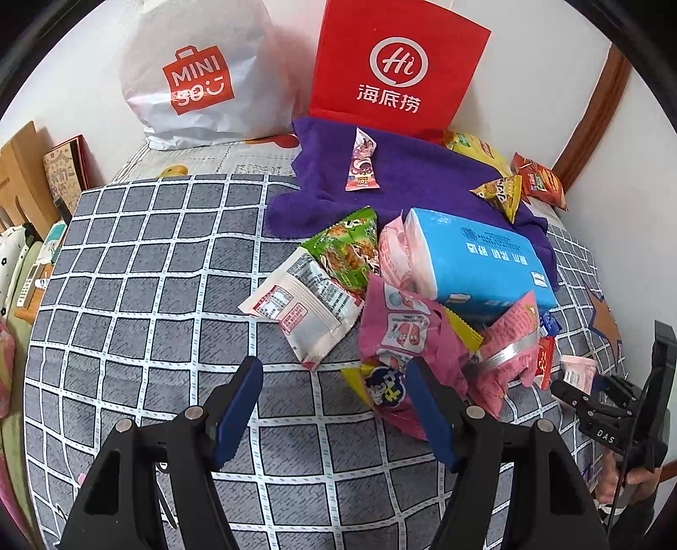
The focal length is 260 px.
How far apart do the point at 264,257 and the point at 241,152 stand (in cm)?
19.2

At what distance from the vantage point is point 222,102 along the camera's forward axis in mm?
249

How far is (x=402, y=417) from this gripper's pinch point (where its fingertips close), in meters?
0.056

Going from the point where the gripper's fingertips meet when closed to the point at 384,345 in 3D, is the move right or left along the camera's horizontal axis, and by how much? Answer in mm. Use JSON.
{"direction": "right", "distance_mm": 28}

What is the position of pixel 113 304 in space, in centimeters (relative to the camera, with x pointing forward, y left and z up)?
(16.4, 19.1, -0.9)

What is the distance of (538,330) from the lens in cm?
16.3

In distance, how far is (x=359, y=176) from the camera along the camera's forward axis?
0.912 feet

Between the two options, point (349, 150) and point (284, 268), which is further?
point (349, 150)

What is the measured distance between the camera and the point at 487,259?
184mm

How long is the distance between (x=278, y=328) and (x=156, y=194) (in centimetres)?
20.9

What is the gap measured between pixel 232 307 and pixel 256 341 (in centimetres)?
3.4

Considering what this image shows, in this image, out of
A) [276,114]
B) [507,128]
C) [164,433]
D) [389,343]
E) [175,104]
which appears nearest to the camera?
[164,433]

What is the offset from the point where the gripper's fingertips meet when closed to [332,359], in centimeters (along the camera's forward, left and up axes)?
(5.1, 0.1, -1.2)

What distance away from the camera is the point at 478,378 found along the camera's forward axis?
169mm

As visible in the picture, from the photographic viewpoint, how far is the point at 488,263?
0.597 feet

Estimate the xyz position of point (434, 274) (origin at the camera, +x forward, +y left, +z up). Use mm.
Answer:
(169, -69, 14)

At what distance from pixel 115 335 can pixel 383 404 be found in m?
0.207

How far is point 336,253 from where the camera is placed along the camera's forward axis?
168 millimetres

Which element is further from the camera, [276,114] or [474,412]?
[276,114]

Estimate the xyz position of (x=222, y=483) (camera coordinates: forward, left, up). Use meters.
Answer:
(0.120, 0.070, -0.119)

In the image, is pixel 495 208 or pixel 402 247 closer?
pixel 402 247

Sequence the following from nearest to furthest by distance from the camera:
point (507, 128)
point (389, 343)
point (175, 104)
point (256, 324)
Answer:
point (389, 343)
point (256, 324)
point (175, 104)
point (507, 128)

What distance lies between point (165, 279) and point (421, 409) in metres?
0.210

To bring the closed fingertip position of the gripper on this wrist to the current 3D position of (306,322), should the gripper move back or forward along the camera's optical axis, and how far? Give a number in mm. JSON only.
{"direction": "forward", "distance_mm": 46}

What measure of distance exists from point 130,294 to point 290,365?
0.153 metres

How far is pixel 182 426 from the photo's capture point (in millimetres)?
64

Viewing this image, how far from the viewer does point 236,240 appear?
0.711 feet
